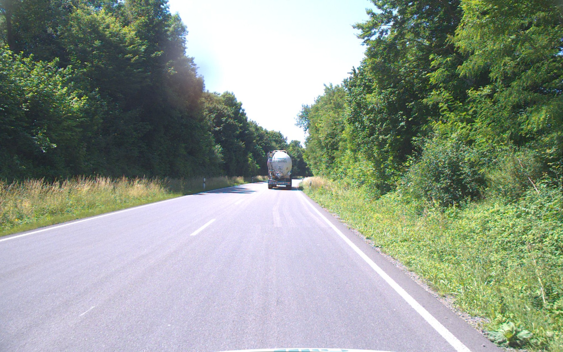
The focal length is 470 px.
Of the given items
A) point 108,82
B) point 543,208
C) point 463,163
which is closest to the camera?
point 543,208

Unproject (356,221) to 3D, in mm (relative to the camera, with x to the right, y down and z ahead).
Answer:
(2354, 1538, 15944)

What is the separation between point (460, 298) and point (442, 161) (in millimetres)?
11162

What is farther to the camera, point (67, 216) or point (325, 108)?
point (325, 108)

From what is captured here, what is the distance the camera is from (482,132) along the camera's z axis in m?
16.7

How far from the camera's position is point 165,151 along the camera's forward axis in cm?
4460

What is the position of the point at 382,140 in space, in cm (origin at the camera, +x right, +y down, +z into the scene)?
(522, -170, 2577)

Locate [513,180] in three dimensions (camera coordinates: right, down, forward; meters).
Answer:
(6.53, 0.19, 13.63)

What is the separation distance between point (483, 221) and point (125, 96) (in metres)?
34.1

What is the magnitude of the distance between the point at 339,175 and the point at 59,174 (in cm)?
3009

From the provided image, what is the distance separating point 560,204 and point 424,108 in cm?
1294

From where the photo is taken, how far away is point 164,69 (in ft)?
129

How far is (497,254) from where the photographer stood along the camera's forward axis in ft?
31.7

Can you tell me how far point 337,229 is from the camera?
13384mm

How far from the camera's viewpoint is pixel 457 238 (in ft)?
39.8

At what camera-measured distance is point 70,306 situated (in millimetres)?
5454

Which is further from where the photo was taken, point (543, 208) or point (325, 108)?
point (325, 108)

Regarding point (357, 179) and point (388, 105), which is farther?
point (357, 179)

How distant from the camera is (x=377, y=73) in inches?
812

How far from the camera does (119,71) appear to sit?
3470 centimetres

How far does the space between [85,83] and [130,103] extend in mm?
6555

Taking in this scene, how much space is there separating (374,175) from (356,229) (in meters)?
14.6

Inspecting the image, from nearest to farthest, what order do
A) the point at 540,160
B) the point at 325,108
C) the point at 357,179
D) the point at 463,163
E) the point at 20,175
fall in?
1. the point at 540,160
2. the point at 463,163
3. the point at 20,175
4. the point at 357,179
5. the point at 325,108
